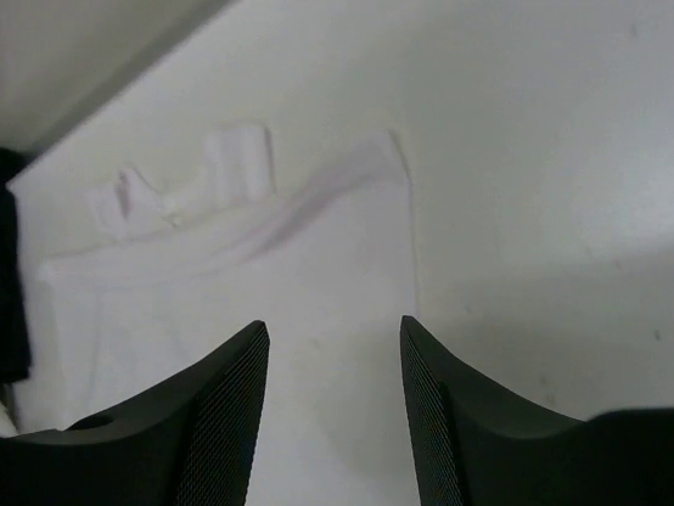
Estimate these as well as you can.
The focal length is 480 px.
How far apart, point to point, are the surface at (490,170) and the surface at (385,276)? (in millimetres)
Around 68 mm.
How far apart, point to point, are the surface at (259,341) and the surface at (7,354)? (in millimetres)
Around 430 mm.
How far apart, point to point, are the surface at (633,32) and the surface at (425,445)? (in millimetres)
Around 164 mm.
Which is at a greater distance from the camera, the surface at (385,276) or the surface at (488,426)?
The surface at (385,276).
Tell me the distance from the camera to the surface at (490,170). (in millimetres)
Around 199 mm.
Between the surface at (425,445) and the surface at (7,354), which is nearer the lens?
The surface at (425,445).
